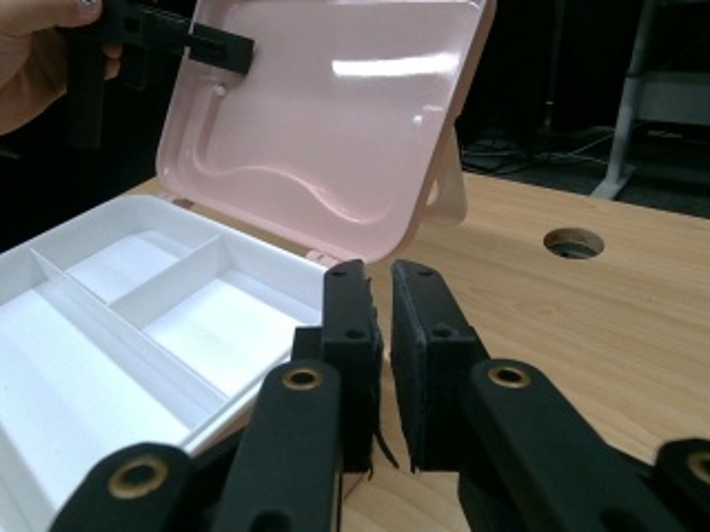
distance camera point column 637, row 442
Use centimeters.
Answer:
28.2
distance camera point column 356, row 72
Use centimeters.
Answer:
28.0
distance camera point column 211, row 154
Use centimeters.
Answer:
36.1
distance camera point column 41, row 431
Use centimeters.
Answer:
20.7
distance camera point column 606, row 433
Use centimeters.
Answer:
28.8
distance camera point column 369, row 25
Use centimeters.
Answer:
27.6
